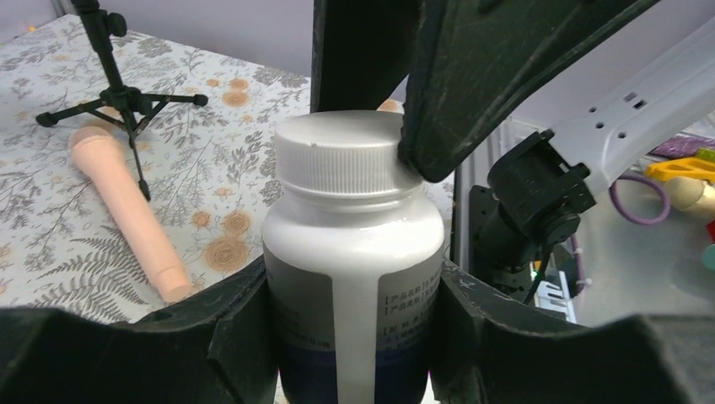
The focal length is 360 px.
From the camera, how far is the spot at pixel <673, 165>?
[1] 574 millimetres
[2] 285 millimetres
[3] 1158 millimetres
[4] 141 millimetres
1
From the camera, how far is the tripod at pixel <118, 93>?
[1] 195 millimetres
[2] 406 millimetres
2
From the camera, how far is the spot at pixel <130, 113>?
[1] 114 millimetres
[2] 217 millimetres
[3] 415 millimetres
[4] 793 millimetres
3
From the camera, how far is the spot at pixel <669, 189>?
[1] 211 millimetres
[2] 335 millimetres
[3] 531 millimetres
3
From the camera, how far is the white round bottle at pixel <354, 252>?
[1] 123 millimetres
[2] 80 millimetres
2
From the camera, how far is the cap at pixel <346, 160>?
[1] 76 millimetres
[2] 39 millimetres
1
